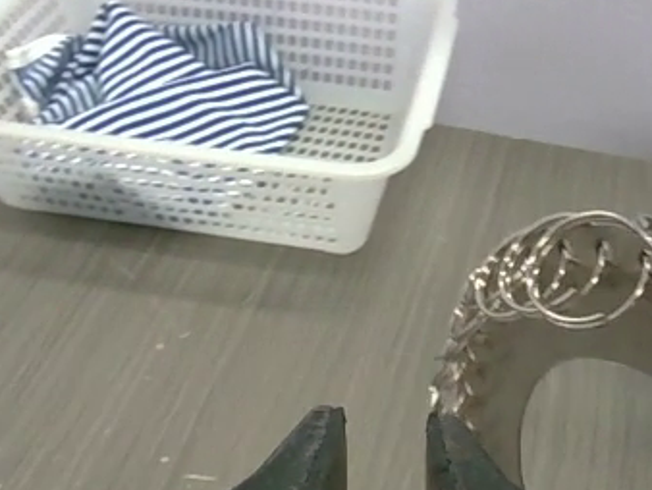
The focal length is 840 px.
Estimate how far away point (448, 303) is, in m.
0.569
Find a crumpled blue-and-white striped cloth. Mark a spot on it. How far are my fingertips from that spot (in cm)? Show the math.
Where the fingertips would meet: pixel (381, 427), depth: about 14.9 cm
Crumpled blue-and-white striped cloth: pixel (176, 81), depth: about 64.3 cm
Ahead = object depth - fingertip depth = 64.3 - 14.9 = 49.4 cm
Right of the fingertips: about -16.6 cm
Down from the fingertips: about -20.8 cm
Total distance = sqrt(ahead^2 + right^2 + down^2) = sqrt(49.4^2 + (-16.6)^2 + (-20.8)^2) = 56.1 cm
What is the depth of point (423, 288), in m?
0.579
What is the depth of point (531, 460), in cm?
48.7
